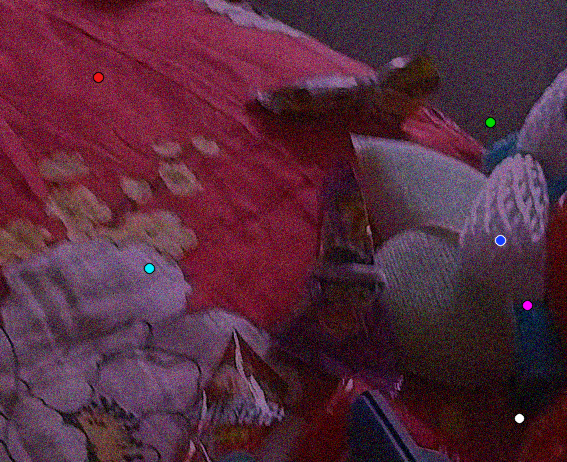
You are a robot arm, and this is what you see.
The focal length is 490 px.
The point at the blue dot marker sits 182 mm from the camera.
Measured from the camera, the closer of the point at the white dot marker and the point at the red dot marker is the point at the white dot marker.
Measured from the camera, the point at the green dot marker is 1530 mm away.
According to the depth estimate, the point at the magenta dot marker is 200 mm from the camera.
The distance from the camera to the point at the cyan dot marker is 191 mm.
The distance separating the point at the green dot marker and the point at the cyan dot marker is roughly 1588 mm.
